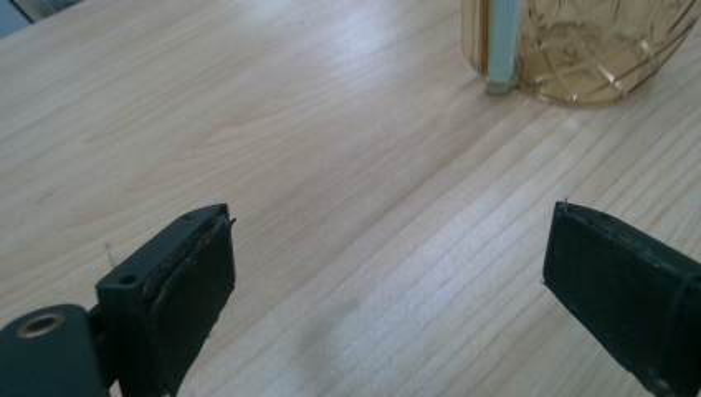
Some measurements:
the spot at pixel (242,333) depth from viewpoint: 5.5 inches
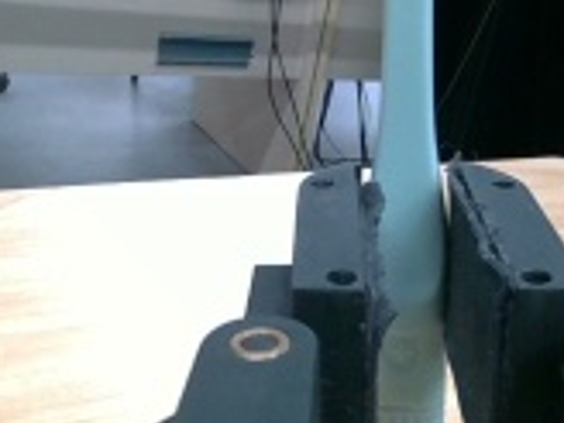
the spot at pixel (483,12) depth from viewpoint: 53.0 inches
